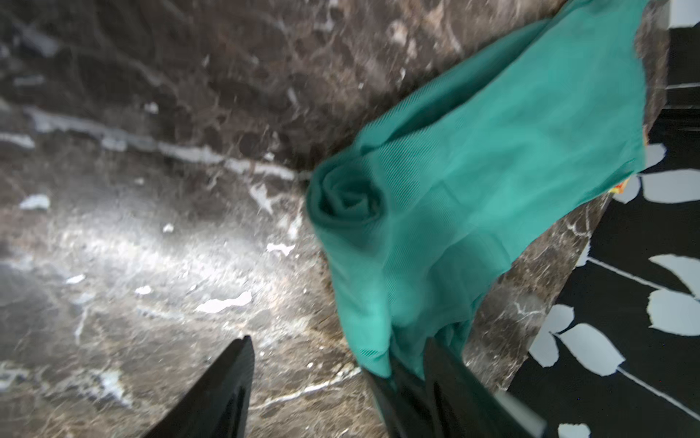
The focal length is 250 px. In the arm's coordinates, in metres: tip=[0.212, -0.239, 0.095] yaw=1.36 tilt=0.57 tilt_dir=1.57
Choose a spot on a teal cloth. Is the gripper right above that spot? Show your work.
Teal cloth: pixel (518, 135)
Where the gripper would land: (279, 257)
Error right in the image ≈ 0.212 m
Error up in the image ≈ 0.065 m
Image right, in the arm's axes = (cos(yaw), sin(yaw)) = (cos(1.36), sin(1.36)) = (0.209, 0.978)
Image up, in the arm's axes = (-sin(yaw), cos(yaw)) = (-0.978, 0.209)
Move = error right * image right + error up * image up = 0.212 * (0.209, 0.978) + 0.065 * (-0.978, 0.209) = (-0.019, 0.221) m
Goal = tip + move = (0.212, -0.239) + (-0.019, 0.221) = (0.193, -0.018) m
Distance to move = sqrt((-0.019)^2 + 0.221^2) = 0.222 m
Lined up (within 0.02 m)? 0.222 >= 0.02, so no
